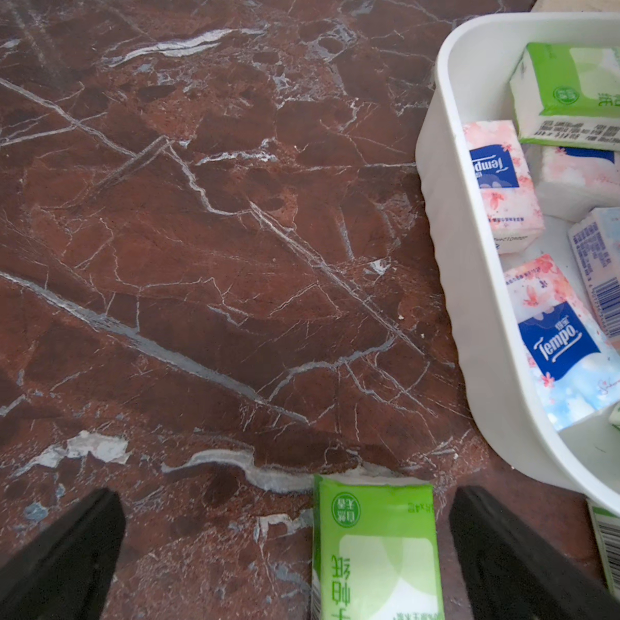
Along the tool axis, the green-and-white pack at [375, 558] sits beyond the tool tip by 2.0 centimetres.
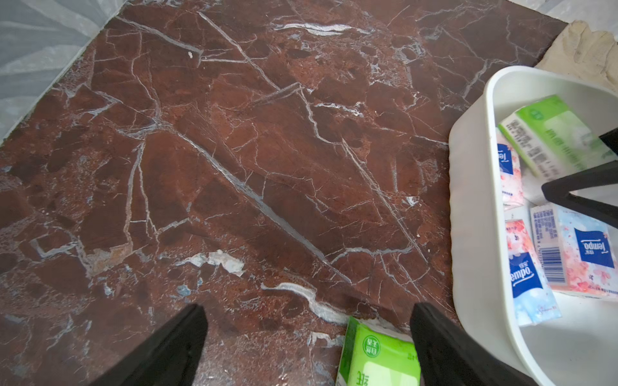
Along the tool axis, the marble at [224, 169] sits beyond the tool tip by 13.1 centimetres.
